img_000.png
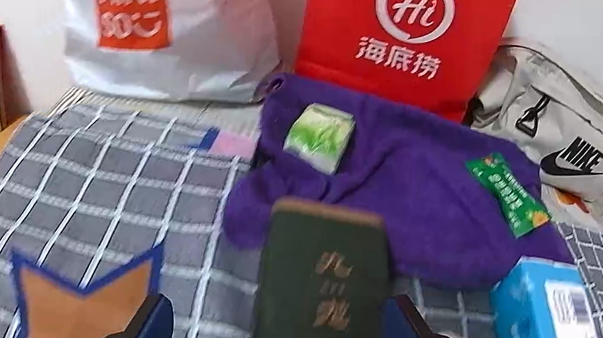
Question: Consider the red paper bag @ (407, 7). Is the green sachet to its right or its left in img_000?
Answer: right

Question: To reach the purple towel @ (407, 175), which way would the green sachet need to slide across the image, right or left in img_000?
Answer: left

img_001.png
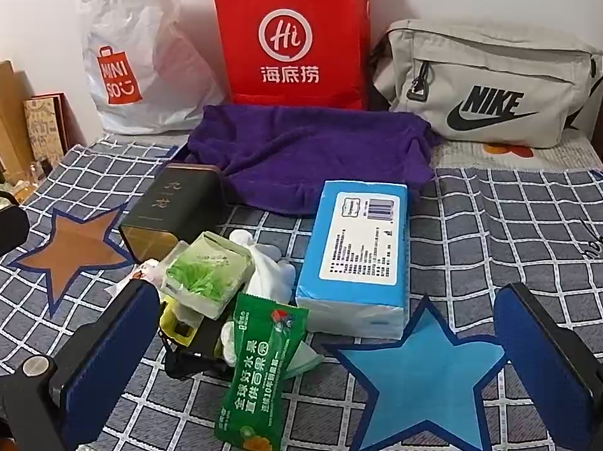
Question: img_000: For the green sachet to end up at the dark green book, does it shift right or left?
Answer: left

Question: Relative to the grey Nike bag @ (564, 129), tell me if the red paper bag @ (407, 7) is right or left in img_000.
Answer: left

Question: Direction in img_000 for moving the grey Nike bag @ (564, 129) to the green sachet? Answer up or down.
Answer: down

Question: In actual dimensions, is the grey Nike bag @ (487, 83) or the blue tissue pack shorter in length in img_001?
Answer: the blue tissue pack

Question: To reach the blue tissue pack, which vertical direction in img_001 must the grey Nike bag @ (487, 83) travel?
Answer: down

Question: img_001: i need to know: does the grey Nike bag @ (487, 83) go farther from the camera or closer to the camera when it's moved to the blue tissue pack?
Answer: closer

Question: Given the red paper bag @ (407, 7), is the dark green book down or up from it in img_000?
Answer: down

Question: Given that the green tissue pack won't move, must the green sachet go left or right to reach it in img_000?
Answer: left

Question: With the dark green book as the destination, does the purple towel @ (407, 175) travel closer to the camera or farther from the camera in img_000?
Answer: closer

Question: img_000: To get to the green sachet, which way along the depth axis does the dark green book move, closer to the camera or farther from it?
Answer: farther

